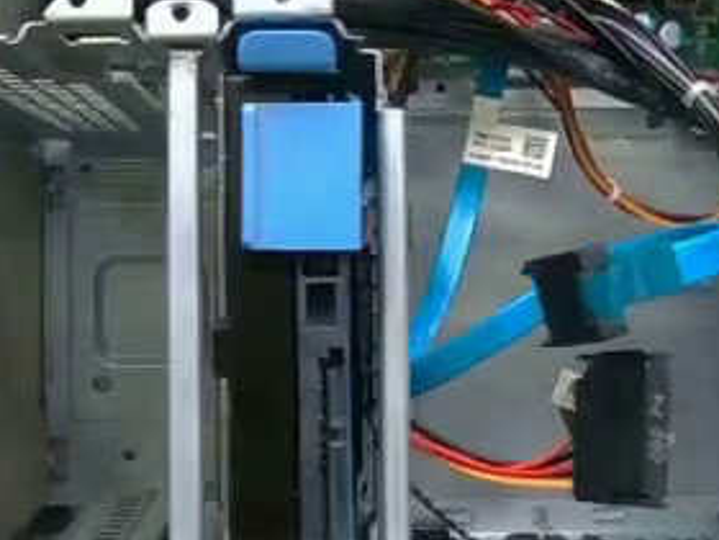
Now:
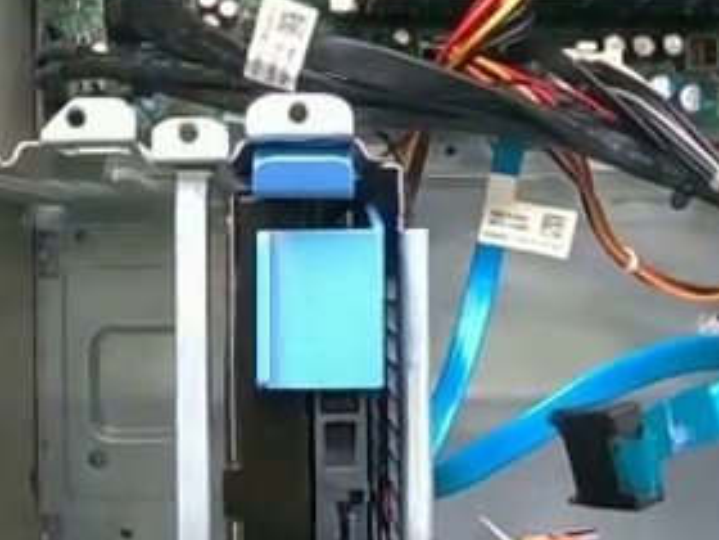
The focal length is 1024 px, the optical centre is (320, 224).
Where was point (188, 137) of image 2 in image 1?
[180, 16]
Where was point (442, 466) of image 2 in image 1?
[422, 363]
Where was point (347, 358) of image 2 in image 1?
[328, 219]
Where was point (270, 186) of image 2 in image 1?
[255, 59]
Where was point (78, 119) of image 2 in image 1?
[79, 0]
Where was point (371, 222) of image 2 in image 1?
[350, 99]
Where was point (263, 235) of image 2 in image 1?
[248, 106]
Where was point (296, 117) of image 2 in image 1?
out of view
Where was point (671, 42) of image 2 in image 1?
out of view
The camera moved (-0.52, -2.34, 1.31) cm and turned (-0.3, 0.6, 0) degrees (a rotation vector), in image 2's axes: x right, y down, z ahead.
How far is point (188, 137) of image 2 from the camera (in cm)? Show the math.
In image 1: (180, 16)
Lens distortion: small
Without the rotation = (180, 16) rotated by (0.3, -0.6, 0) degrees = (169, 10)
Shift in y = 10 - 137 = -127 px
Pixels from centre = 10 - 224 = -214 px
Depth = (focal length × move down - pixels from centre × move ahead) / shift = (1024 × (-2.34) - (-214) × 1.31) / (-127) = (-2396.16 - (-280.34)) / (-127) = -2115.82 / (-127) = 16.7 cm
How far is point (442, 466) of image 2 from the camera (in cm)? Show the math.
In image 1: (422, 363)
Lens distortion: small
Without the rotation = (422, 363) rotated by (0.3, -0.6, 0) degrees = (411, 357)
Shift in y = 357 - 466 = -109 px
Pixels from centre = 357 - 224 = 133 px
Depth = (focal length × move down - pixels from centre × move ahead) / shift = (1024 × (-2.34) - 133 × 1.31) / (-109) = (-2396.16 - 174.23) / (-109) = -2570.39 / (-109) = 23.6 cm
